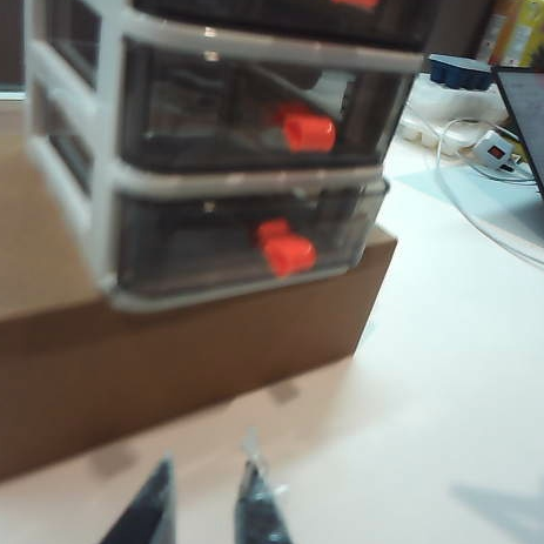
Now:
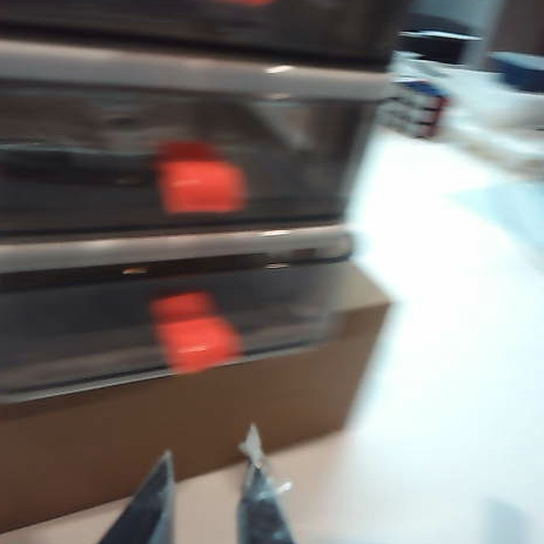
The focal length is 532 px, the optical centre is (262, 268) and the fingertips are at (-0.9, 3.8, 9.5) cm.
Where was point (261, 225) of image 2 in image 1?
[331, 167]
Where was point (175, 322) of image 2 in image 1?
[274, 239]
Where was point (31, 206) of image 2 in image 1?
[185, 149]
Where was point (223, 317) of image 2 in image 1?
[305, 237]
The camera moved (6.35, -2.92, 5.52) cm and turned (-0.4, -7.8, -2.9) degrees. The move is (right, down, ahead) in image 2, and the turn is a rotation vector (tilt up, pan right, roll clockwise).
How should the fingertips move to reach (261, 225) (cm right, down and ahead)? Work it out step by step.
Same point in image 1: (331, 167)
Lens distortion: small
Corrected for the turn = (331, 167) rotated by (0.4, 7.8, 2.9) degrees = (412, 166)
Shift in x = 412 - 261 = 151 px
Pixels from centre = 412 - 262 = 150 px
Depth = (focal length × move right - pixels from centre × move ahead) / shift = (532 × 6.35 - 150 × 5.52) / 151 = (3378.2 - 828) / 151 = 2550.2 / 151 = 16.9 cm
Right of the camera = (x - centre x) × depth / focal length = (261 - 262) × 16.9 / 532 = 0.0 cm
Down from the camera = (y - centre y) × depth / focal length = (225 - 268) × 16.9 / 532 = -1.4 cm
Offset = (right, down, depth) - fingertips = (0.0, -1.4, 16.9) - (-0.9, 3.8, 9.5) = (0.9, -5.2, 7.4) cm
Would closing now pinch that exact spot? no
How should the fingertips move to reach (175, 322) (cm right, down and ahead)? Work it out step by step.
Same point in image 1: (274, 239)
Lens distortion: small
Corrected for the turn = (274, 239) rotated by (0.4, 7.8, 2.9) degrees = (349, 237)
Shift in x = 349 - 175 = 174 px
Pixels from centre = 349 - 262 = 87 px
Depth = (focal length × move right - pixels from centre × move ahead) / shift = (532 × 6.35 - 87 × 5.52) / 174 = (3378.2 - 480.24) / 174 = 2897.96 / 174 = 16.7 cm
Right of the camera = (x - centre x) × depth / focal length = (175 - 262) × 16.7 / 532 = -2.7 cm
Down from the camera = (y - centre y) × depth / focal length = (322 - 268) × 16.7 / 532 = 1.7 cm
Offset = (right, down, depth) - fingertips = (-2.7, 1.7, 16.7) - (-0.9, 3.8, 9.5) = (-1.8, -2.1, 7.2) cm
Would closing now pinch that exact spot? no
